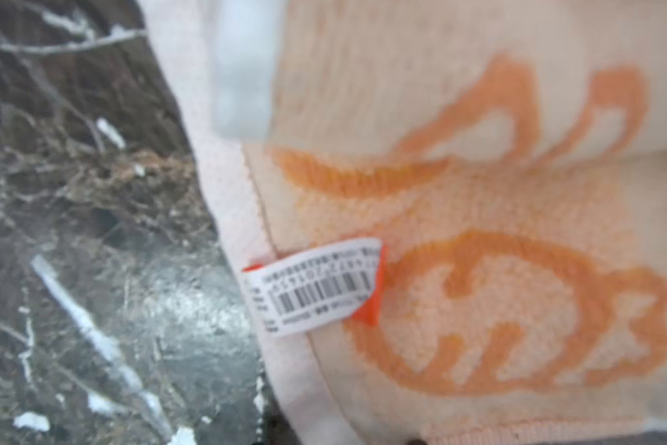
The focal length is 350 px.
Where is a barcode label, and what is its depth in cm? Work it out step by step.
Location: (314, 285)
Edge pixels: (307, 250), (331, 322)
Size in the image = sqrt((331 - 307)^2 + (322 - 250)^2) = 76 px
Actual size ≈ 1.6 cm
Distance = focal length * actual size / size in the image = 350 * 1.6 / 76 = 7.4 cm
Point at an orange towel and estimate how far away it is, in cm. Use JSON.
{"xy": [512, 302], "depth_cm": 7.6}
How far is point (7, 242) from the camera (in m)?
0.087
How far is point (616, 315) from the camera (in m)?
0.076
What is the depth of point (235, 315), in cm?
8.8
